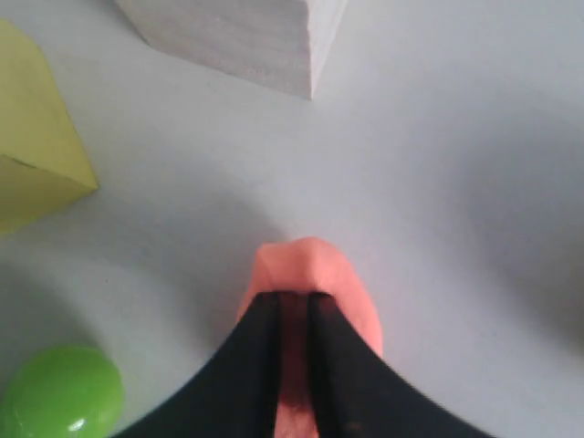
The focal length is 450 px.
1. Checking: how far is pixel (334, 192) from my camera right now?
Its depth is about 0.148 meters.
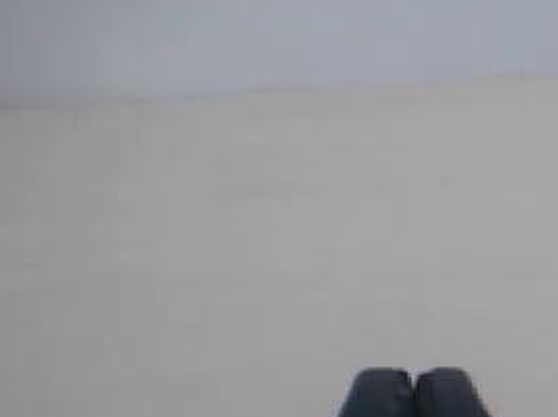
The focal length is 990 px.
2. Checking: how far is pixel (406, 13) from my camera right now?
Its depth is about 0.663 meters.
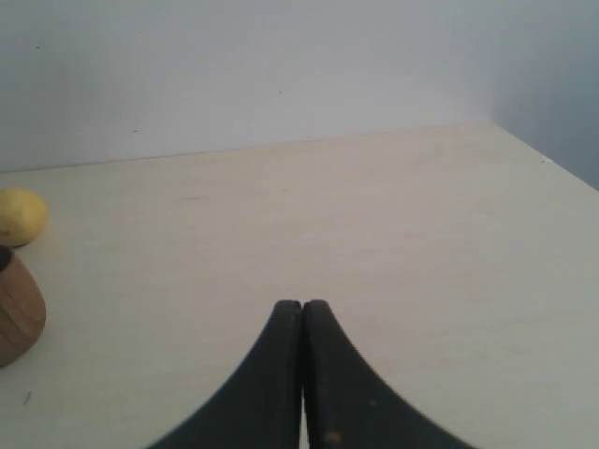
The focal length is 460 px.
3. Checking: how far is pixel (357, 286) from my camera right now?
Its depth is about 0.409 meters.
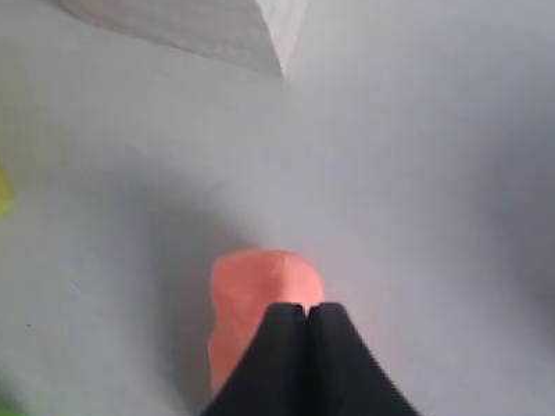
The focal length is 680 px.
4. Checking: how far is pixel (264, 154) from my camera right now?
Its depth is about 0.177 meters.
